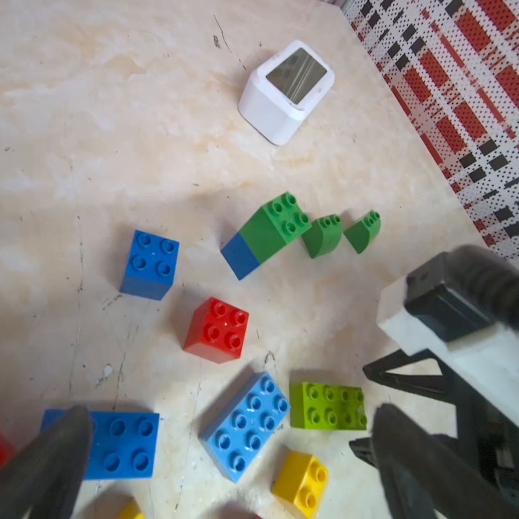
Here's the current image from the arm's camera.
Query: To push the blue square brick at 153,256 away from the gripper, which side of it should your hand go on, left or right, as seen from the camera?
Result: Right
Query: Could the gripper sweep through the whole right half of the photo and hit the blue square brick at 153,256?
Result: No
